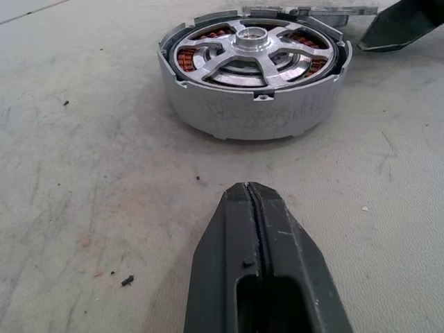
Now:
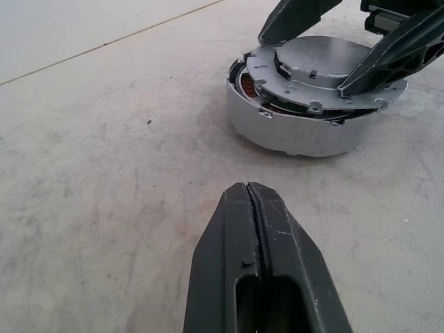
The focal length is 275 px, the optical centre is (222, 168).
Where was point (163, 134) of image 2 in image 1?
[80, 118]
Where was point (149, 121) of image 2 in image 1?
[66, 102]
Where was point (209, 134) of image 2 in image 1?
[137, 115]
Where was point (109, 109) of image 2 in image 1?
[18, 91]
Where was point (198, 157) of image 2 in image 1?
[119, 143]
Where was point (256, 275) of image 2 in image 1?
on the gripper
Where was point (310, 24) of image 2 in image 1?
out of view
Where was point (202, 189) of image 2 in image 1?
[119, 184]
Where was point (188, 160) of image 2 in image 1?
[106, 148]
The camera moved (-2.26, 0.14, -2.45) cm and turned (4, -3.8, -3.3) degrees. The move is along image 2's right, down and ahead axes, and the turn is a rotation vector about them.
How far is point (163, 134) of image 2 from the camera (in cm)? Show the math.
Same point in image 1: (80, 118)
Lens distortion: small
Without the rotation = (80, 118) rotated by (-4, 3.8, 3.3) degrees = (106, 132)
Shift in x = 106 − 163 = -57 px
Pixels from centre = 106 − 222 = -116 px
Depth = (focal length × move right − pixels from centre × move ahead) ÷ shift = (275 × (-2.26) − (-116) × (-2.45)) ÷ (-57) = (-621.5 − 284.2) ÷ (-57) = -905.7 ÷ (-57) = 15.9 cm
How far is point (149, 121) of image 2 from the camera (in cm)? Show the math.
Same point in image 1: (66, 102)
Lens distortion: small
Without the rotation = (66, 102) rotated by (-4, 3.8, 3.3) degrees = (95, 116)
Shift in x = 95 − 149 = -54 px
Pixels from centre = 95 − 222 = -127 px
Depth = (focal length × move right − pixels from centre × move ahead) ÷ shift = (275 × (-2.26) − (-127) × (-2.45)) ÷ (-54) = (-621.5 − 311.15) ÷ (-54) = -932.65 ÷ (-54) = 17.3 cm
